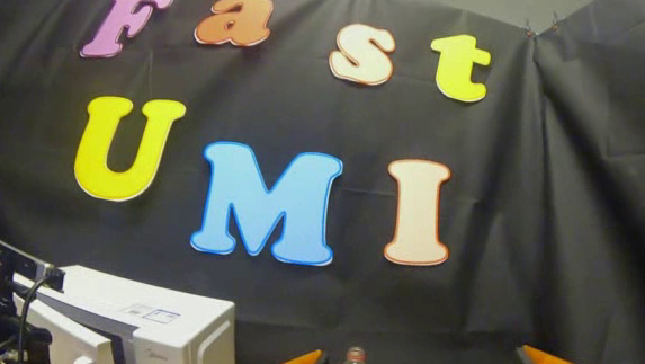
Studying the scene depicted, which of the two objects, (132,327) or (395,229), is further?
(395,229)

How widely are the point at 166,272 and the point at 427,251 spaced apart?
659 millimetres

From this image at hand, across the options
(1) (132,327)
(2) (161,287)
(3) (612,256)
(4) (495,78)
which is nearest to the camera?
(1) (132,327)

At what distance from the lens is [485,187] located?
2.934 feet

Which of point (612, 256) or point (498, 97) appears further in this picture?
point (498, 97)

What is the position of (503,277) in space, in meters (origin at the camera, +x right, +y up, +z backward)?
(0.460, -0.283, -0.818)

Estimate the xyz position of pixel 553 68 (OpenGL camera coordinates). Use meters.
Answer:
(0.672, 0.414, -0.887)

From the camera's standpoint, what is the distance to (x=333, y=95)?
0.950m

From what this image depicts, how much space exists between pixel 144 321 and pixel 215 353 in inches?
5.91

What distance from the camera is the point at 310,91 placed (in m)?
0.949

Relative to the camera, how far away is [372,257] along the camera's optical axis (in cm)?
85.2

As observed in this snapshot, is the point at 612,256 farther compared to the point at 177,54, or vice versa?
the point at 177,54

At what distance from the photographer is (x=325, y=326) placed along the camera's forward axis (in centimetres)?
80.9

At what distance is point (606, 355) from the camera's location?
1.722 feet

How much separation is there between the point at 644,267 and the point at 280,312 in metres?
0.842

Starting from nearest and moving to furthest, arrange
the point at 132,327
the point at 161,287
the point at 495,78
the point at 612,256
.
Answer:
the point at 132,327
the point at 612,256
the point at 161,287
the point at 495,78

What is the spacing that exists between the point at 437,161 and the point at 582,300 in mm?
546

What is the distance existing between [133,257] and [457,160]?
0.900 m

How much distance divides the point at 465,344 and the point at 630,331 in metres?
0.426

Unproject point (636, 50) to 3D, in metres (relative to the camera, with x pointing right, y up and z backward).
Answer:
(0.728, 0.398, -0.580)

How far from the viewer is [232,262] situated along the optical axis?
2.744 ft

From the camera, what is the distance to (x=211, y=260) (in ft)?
2.735

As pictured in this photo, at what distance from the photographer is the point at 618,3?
2.090 feet
